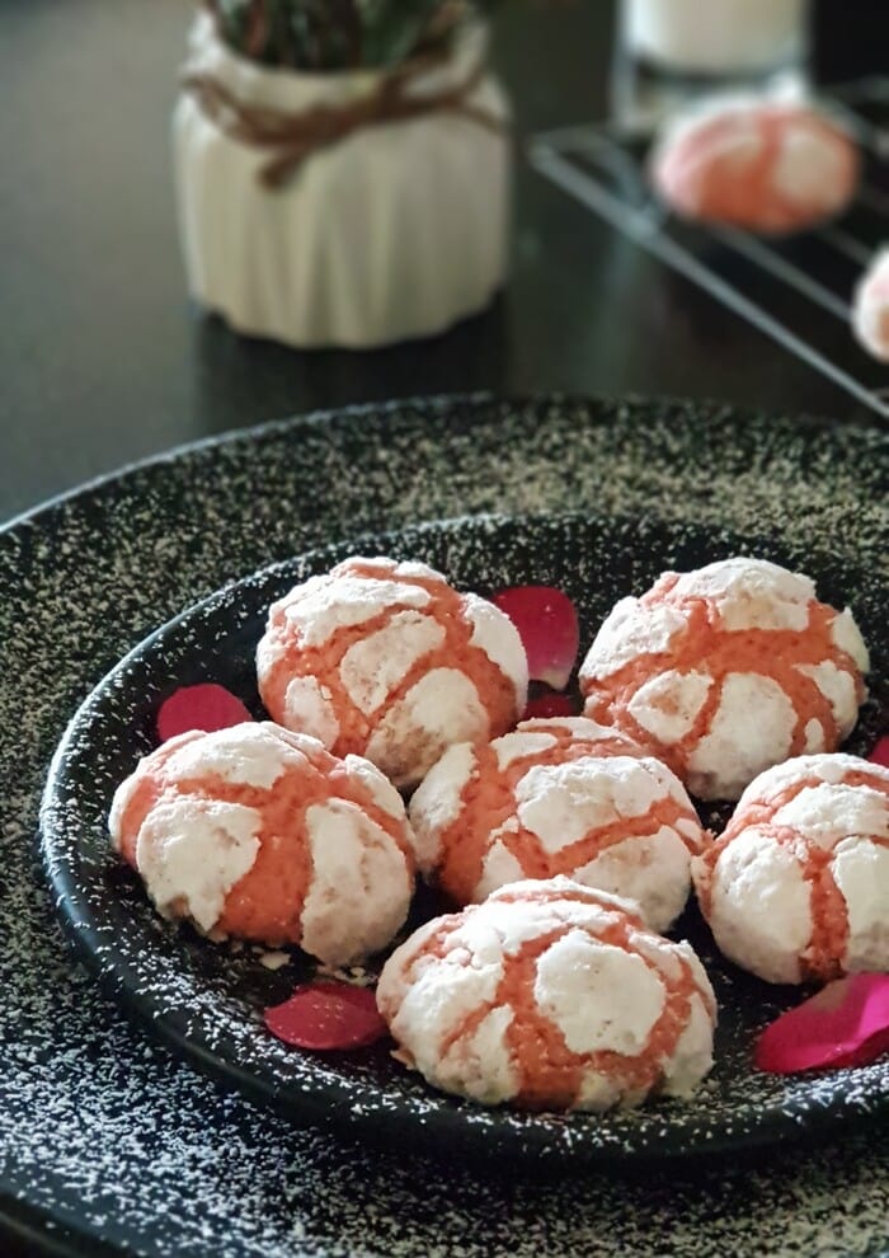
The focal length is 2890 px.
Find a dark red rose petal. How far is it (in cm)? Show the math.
Location: (328, 1017)
Opposite edges: (264, 1018), (381, 1015)
Span in the image = √((381 - 264)² + (1018 - 1015)²) = 117 px
Actual span ≈ 1.8 cm
Depth = focal length × actual span / span in the image = 2890 × 1.8 / 117 = 44.5 cm
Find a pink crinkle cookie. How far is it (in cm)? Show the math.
Location: (550, 1003)
Opposite edges: (377, 987), (715, 1018)
Span in the image = √((715 - 377)² + (1018 - 987)²) = 339 px
Actual span ≈ 5.0 cm
Depth = focal length × actual span / span in the image = 2890 × 5.0 / 339 = 42.6 cm
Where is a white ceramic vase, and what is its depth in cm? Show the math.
Location: (344, 206)
Opposite edges: (179, 198), (507, 216)
Span in the image = √((507 - 179)² + (216 - 198)²) = 328 px
Actual span ≈ 7.3 cm
Depth = focal length × actual span / span in the image = 2890 × 7.3 / 328 = 64.3 cm
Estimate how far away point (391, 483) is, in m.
0.571
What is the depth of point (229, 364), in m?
0.661
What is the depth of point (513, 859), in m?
0.454
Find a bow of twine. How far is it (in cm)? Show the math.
Location: (332, 118)
Opposite edges: (217, 126), (499, 118)
Span in the image = √((499 - 217)² + (126 - 118)²) = 282 px
Actual span ≈ 6.1 cm
Depth = focal length × actual span / span in the image = 2890 × 6.1 / 282 = 62.5 cm
